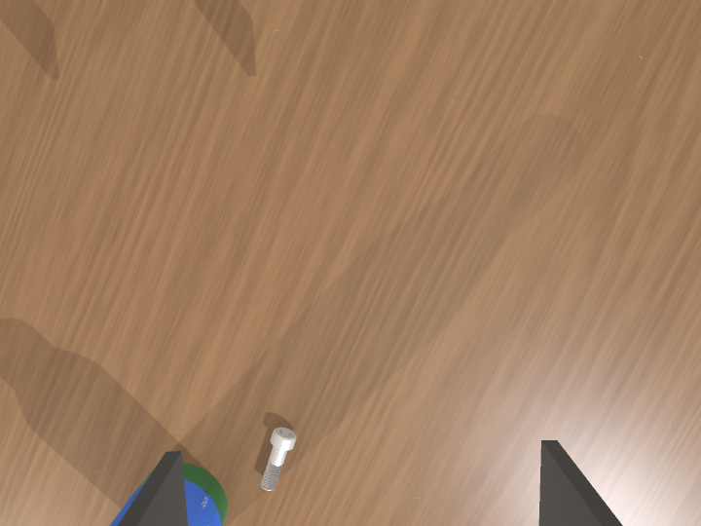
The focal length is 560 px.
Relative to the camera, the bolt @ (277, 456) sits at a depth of 11.1 in.
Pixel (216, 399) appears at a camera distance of 11.4 in.
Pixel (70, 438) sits 11.6 in from the camera.
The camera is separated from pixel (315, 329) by 11.1 in.
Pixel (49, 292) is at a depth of 11.1 in.
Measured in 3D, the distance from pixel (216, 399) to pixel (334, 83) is 6.7 in.
